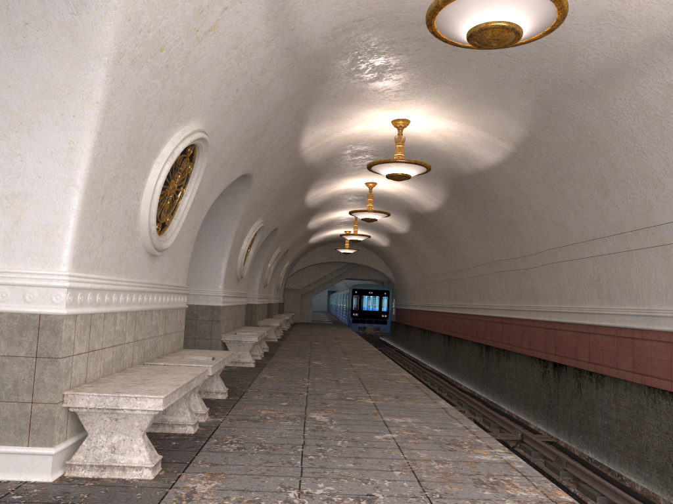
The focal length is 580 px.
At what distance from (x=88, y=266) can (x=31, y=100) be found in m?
1.08

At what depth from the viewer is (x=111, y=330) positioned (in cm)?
433

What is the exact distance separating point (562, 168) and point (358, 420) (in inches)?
185

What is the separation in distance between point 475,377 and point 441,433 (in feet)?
33.0

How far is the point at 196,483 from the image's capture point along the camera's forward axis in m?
3.49

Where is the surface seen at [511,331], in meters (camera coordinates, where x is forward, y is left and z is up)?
(12.00, -3.61, -1.63)

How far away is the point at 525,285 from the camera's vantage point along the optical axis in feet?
36.8

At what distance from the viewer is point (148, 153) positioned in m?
4.46

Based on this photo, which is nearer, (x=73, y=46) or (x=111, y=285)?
(x=73, y=46)

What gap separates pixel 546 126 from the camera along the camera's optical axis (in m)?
7.52

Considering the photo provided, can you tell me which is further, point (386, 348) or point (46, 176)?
point (386, 348)

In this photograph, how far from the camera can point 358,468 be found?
3.96 metres

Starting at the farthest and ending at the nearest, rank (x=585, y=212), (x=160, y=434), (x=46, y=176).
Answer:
(x=585, y=212), (x=160, y=434), (x=46, y=176)

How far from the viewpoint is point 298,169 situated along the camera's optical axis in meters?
10.4

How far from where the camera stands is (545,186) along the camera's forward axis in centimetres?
884

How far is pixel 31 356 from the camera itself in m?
3.47

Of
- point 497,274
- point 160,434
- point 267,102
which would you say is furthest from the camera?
point 497,274

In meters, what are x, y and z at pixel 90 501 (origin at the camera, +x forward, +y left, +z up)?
(3.12, 1.32, -1.34)

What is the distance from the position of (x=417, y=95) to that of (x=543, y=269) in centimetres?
418

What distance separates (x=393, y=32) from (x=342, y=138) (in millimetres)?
3723

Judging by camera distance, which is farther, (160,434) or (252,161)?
(252,161)

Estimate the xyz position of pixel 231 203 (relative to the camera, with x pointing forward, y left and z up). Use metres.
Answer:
(9.07, 1.63, 0.75)

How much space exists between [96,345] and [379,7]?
152 inches
